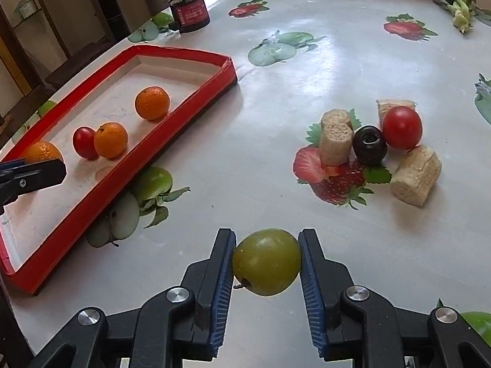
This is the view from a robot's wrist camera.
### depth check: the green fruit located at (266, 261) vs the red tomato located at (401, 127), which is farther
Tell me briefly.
The red tomato is further.

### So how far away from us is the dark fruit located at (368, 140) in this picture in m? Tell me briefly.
The camera is 0.203 metres from the dark fruit located at (368, 140).

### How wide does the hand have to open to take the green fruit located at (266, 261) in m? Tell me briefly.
0.024 metres or so.

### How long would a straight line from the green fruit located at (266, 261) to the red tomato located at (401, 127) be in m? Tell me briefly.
My estimate is 0.136 metres.

